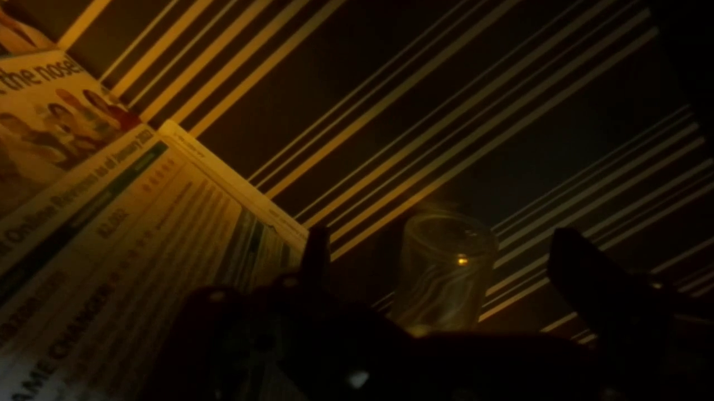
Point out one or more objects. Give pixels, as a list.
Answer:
- printed carton [140, 240]

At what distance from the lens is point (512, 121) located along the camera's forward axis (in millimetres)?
186

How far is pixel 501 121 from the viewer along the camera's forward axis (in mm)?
185

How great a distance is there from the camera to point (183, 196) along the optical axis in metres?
0.16

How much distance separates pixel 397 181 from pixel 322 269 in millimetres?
79

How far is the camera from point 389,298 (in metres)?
0.23

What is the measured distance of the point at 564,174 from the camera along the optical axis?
199mm

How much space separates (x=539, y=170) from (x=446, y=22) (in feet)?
0.27

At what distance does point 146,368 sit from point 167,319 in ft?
0.06

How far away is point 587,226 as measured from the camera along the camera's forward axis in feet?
0.70

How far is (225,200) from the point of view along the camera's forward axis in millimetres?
181

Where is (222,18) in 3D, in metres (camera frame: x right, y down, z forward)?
(-0.054, -0.073, 0.161)

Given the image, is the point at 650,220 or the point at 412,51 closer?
the point at 412,51

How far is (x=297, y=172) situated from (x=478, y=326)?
14.3 centimetres

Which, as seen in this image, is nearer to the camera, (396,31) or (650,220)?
(396,31)

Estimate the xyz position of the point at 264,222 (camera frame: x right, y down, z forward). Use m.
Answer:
(-0.046, 0.010, 0.195)

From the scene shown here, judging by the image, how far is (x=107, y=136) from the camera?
0.15 m

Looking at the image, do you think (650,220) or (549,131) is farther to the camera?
(650,220)
